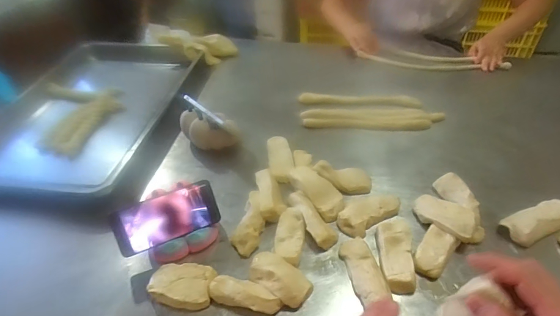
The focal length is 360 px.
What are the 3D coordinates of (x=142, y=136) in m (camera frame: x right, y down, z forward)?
(-0.308, -0.049, 0.811)

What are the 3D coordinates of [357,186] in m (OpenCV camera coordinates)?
(0.148, 0.054, 0.689)

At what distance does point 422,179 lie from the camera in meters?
0.709

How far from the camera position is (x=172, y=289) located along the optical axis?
53.3 centimetres

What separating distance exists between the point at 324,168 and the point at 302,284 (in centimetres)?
24.3

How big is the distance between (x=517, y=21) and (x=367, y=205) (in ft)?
2.510

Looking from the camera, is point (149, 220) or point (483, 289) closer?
point (483, 289)

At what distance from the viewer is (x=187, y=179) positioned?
2.506 feet

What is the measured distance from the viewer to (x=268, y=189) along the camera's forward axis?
2.186 ft

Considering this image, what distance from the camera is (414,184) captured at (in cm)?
70.2

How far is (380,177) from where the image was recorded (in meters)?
0.732

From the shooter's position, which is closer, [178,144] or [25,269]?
[25,269]

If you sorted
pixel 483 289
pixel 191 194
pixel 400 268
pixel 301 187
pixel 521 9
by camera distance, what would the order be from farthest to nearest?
pixel 521 9, pixel 301 187, pixel 191 194, pixel 400 268, pixel 483 289

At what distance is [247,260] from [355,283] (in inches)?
6.93

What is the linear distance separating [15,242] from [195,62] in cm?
63.8

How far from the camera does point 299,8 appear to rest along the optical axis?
7.540ft

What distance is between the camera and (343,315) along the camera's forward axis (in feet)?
1.705

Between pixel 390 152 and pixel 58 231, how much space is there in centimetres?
67.3

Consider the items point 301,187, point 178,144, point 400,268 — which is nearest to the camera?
point 400,268

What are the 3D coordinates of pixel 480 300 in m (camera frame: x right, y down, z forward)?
(0.177, 0.126, 0.319)

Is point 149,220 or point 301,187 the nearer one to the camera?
point 149,220

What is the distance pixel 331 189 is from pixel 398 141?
0.747 feet

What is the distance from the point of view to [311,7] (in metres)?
2.217
